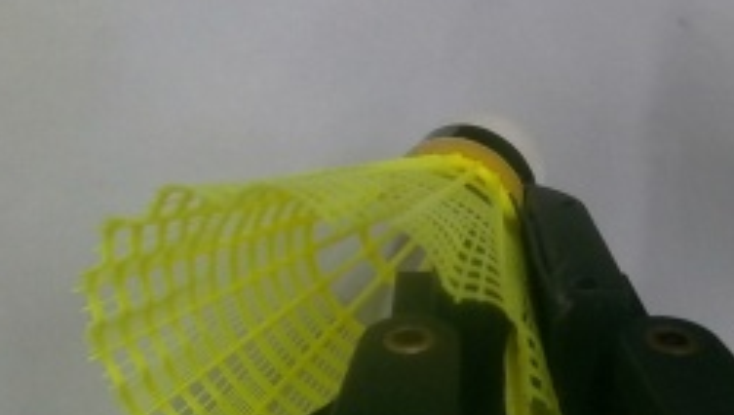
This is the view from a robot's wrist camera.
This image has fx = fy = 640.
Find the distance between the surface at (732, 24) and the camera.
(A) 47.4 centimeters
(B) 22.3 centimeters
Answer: B
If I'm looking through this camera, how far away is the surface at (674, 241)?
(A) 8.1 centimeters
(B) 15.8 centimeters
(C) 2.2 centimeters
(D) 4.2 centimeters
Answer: B
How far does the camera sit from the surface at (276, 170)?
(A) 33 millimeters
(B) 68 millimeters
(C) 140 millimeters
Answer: C
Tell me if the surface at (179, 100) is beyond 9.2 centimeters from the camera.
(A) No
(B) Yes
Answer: B
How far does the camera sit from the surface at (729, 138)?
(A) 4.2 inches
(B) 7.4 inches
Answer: B
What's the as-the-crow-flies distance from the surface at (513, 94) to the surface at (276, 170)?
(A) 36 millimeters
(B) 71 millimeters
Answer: B
